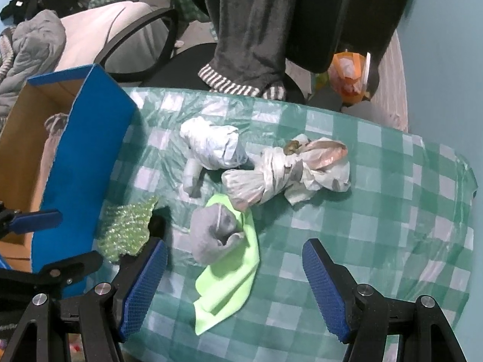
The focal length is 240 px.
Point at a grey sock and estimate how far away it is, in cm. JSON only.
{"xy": [215, 232], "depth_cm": 21.8}
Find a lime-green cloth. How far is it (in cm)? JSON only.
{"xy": [224, 285], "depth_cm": 23.8}
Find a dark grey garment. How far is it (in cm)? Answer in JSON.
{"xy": [239, 15], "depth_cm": 45.9}
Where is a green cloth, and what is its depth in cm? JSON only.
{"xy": [400, 229], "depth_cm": 23.0}
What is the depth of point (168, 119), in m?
0.32
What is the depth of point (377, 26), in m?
0.65
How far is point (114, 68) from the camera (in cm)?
89.8
